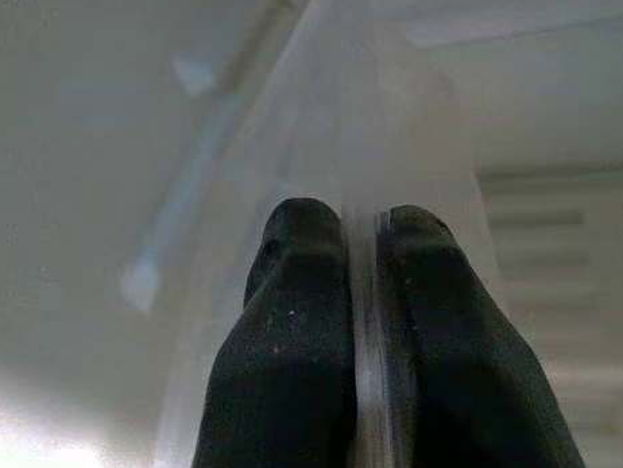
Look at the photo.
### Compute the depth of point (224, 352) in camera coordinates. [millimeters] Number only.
64

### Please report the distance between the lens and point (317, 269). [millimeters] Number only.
71

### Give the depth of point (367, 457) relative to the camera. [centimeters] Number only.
6.5

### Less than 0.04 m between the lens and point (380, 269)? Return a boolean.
False

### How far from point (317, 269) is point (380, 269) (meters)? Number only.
0.010

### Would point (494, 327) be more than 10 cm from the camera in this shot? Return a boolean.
False

